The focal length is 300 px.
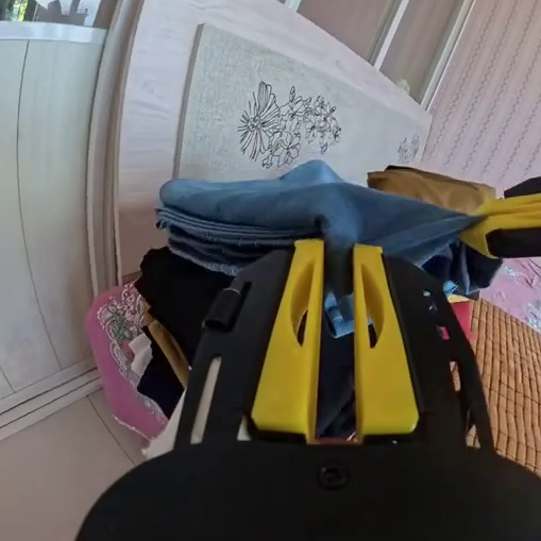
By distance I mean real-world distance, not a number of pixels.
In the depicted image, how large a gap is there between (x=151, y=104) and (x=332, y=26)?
30.87 inches

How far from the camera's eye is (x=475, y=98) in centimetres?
167.9

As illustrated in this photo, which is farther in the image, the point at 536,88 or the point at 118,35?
the point at 536,88

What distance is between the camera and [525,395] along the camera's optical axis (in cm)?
55.9

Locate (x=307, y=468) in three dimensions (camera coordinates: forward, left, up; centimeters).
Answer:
(5.2, -0.5, -3.9)

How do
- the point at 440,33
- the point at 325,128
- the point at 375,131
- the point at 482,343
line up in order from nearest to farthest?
the point at 482,343, the point at 325,128, the point at 375,131, the point at 440,33

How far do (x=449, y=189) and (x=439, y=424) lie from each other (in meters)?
0.681

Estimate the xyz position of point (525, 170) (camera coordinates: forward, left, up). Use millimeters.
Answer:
(1624, -1906, 742)

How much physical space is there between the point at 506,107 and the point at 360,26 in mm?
1556

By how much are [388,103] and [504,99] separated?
1.318 m

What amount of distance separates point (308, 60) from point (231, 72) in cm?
28.8

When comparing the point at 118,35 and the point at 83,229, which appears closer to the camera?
the point at 118,35

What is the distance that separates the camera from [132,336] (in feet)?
1.770

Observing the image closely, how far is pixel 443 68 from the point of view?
1.698 meters

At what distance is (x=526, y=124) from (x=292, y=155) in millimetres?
2057

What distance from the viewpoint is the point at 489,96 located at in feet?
5.261

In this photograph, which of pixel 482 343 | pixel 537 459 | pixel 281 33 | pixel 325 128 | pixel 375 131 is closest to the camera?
pixel 537 459

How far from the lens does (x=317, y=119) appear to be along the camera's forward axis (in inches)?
33.72

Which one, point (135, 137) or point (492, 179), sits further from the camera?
point (492, 179)

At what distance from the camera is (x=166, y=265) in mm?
356

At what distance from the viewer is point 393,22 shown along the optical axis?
0.971 m

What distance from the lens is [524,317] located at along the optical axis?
928 millimetres

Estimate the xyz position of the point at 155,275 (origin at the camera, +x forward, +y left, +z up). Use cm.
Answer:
(35.0, 13.7, -0.8)
